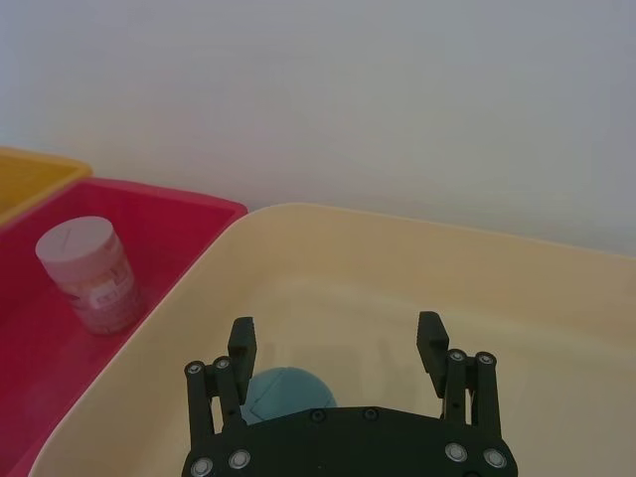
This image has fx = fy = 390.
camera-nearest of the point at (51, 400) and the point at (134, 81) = point at (51, 400)
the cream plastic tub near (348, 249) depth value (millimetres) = 267
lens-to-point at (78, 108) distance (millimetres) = 398
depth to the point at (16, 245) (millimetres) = 300
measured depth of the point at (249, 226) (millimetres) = 267
